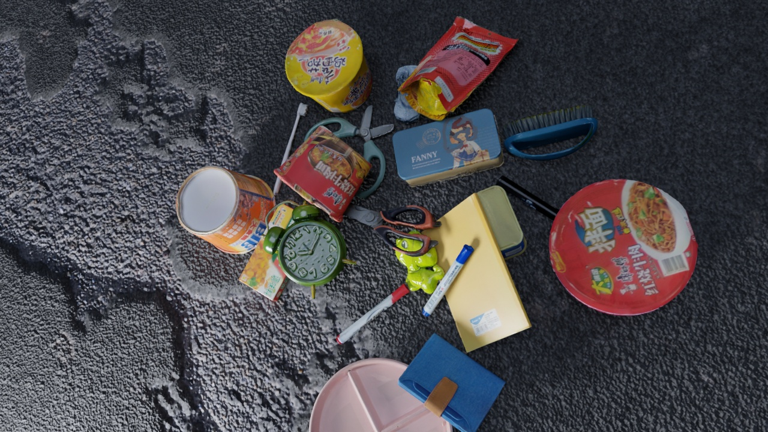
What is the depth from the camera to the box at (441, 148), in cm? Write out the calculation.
Opposite edges: (395, 162), (498, 136)
Real size across the line of sight ~ 17.4 cm
Size in the image = sqrt((498 - 395)**2 + (162 - 136)**2) = 106 px
Focal length ~ 550 px
Distance from the camera = focal length * real size / size in the image = 550 * 17.4 / 106 = 90.3 cm
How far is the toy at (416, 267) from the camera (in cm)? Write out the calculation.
Opposite edges: (410, 239), (429, 294)
Real size across the line of sight ~ 9.4 cm
Size in the image = sqrt((429 - 410)**2 + (294 - 239)**2) = 58 px
Distance from the camera = focal length * real size / size in the image = 550 * 9.4 / 58 = 89.1 cm
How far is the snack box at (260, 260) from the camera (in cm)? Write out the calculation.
Opposite edges: (295, 202), (255, 291)
Real size across the line of sight ~ 17.0 cm
Size in the image = sqrt((295 - 255)**2 + (291 - 202)**2) = 98 px
Distance from the camera = focal length * real size / size in the image = 550 * 17.0 / 98 = 95.4 cm
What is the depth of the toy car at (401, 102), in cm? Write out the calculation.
Opposite edges: (403, 65), (407, 122)
Real size across the line of sight ~ 9.9 cm
Size in the image = sqrt((407 - 403)**2 + (122 - 65)**2) = 57 px
Distance from the camera = focal length * real size / size in the image = 550 * 9.9 / 57 = 95.5 cm
